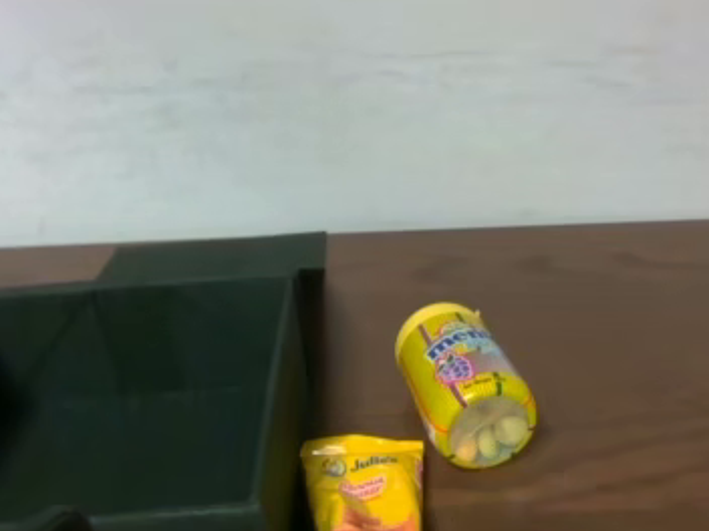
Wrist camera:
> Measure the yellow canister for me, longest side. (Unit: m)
I'd say 0.095 metres.
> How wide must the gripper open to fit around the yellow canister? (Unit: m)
0.051 metres, roughly.
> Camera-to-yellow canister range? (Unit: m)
I'd estimate 0.312 metres.
